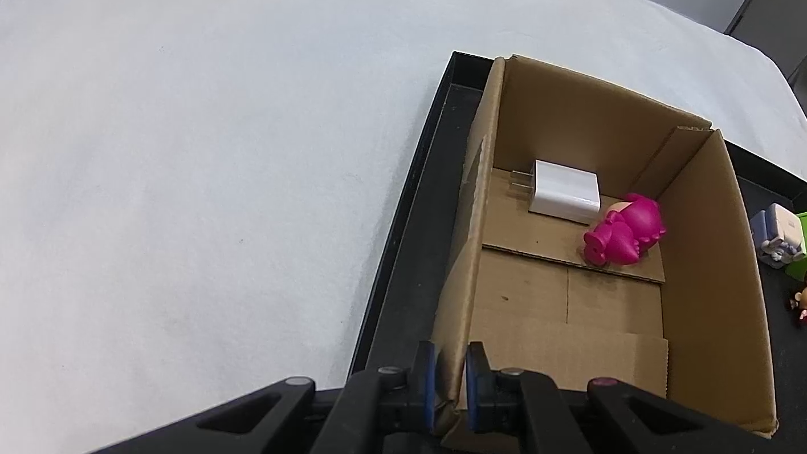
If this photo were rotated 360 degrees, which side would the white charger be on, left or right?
Right.
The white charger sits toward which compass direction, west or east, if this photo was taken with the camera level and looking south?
West.
